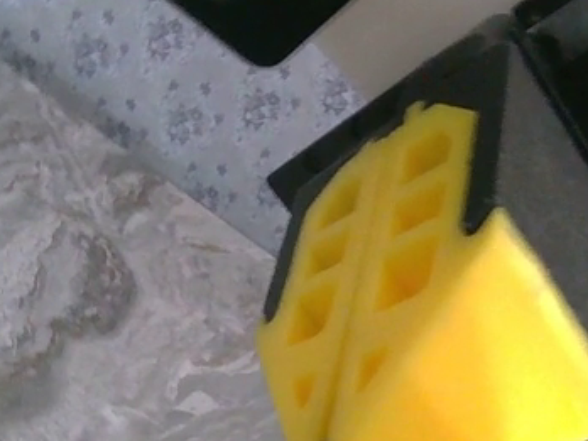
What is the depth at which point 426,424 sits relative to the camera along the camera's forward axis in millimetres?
78

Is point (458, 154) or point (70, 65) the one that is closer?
point (458, 154)

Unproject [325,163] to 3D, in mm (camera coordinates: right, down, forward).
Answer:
(7, -12, 149)

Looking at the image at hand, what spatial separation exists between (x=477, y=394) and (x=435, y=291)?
14 millimetres

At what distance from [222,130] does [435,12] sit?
1.960 ft

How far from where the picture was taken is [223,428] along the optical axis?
19.30 inches

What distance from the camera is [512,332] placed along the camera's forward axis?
0.078 m

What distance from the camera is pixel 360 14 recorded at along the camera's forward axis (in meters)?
0.138

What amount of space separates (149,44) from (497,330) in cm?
67.5

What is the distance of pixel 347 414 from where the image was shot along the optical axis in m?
0.080

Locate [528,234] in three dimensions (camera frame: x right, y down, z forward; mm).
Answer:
(30, 2, 82)

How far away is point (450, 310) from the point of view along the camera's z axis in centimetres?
7.8

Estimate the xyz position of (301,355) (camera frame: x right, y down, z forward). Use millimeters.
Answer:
(1, 20, 96)

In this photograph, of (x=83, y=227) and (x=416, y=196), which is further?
(x=83, y=227)

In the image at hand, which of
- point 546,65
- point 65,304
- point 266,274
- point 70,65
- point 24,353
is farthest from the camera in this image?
point 70,65

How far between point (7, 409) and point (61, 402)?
0.034 m

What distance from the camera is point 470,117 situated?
0.100 meters

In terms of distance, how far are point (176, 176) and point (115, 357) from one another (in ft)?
1.013

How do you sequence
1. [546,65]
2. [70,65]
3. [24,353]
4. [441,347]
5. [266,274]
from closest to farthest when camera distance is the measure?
[441,347]
[546,65]
[24,353]
[266,274]
[70,65]

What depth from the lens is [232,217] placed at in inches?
29.95

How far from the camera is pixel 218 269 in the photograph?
63.0 centimetres

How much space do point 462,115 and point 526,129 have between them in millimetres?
11

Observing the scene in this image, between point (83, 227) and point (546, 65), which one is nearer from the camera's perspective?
point (546, 65)
